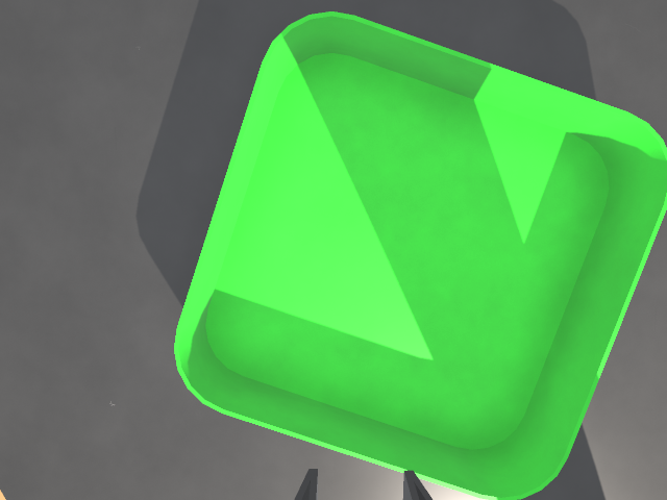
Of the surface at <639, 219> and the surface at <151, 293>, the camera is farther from the surface at <151, 293>.
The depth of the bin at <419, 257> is 36 cm.
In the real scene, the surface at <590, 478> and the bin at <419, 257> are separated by 24 cm, point to point.
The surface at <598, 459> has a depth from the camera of 37 cm.
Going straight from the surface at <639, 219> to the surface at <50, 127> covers 45 cm.
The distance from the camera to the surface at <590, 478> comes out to 38 cm.
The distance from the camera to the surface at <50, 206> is 36 cm.
